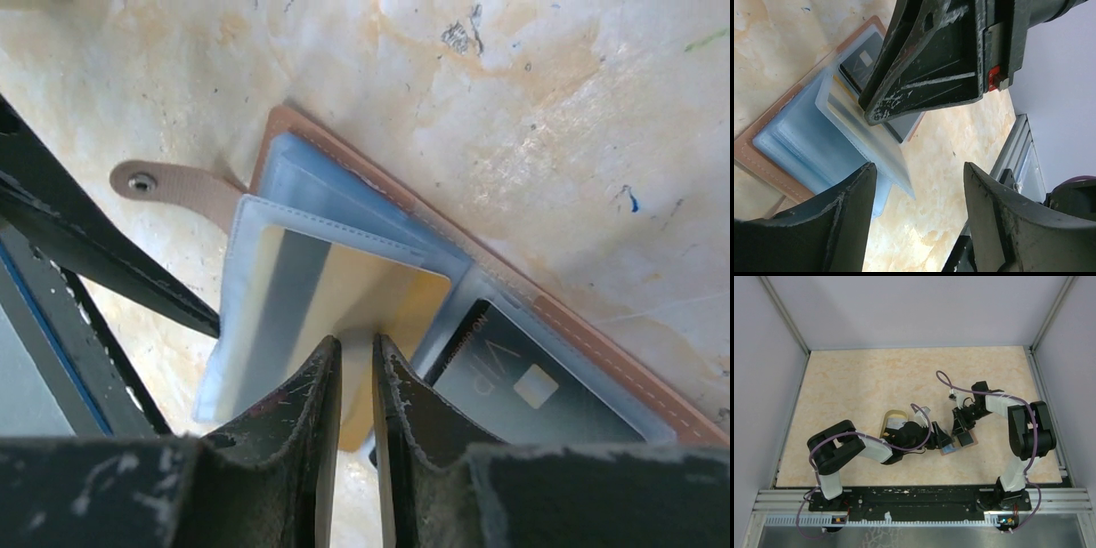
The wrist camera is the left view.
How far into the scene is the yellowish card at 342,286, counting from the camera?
The yellowish card at 342,286 sits about 14.6 centimetres away.
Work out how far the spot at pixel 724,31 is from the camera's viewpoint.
Looks like 9.3 centimetres.
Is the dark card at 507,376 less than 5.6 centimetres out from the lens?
no
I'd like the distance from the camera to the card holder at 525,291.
Around 13.3 centimetres.
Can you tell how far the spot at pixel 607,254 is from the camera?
The spot at pixel 607,254 sits about 11.7 centimetres away.
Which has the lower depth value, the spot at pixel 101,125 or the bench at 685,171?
The closer one is the bench at 685,171.
